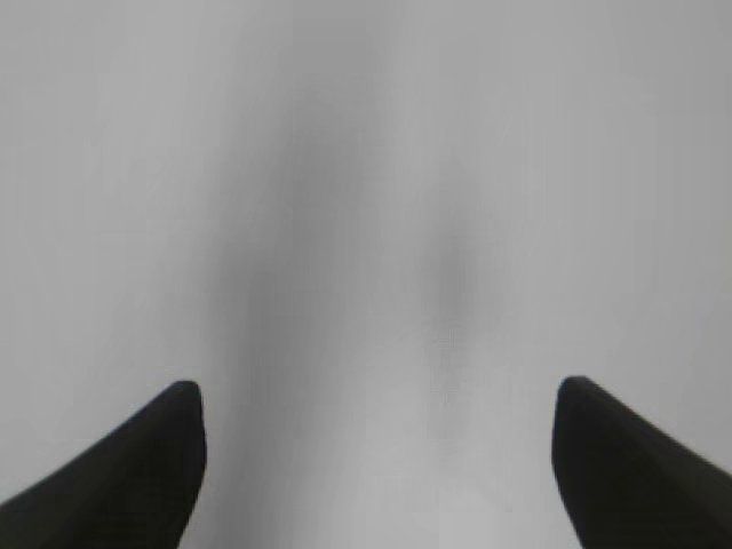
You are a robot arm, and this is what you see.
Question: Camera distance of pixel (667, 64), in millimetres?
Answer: 255 mm.

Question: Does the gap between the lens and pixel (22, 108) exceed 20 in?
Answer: No.

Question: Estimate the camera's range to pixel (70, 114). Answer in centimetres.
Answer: 27.7 cm.

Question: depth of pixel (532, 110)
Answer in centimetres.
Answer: 25.6 cm.

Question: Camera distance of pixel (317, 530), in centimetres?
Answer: 23.6 cm.

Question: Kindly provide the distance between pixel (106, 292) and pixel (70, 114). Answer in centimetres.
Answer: 9.1 cm.

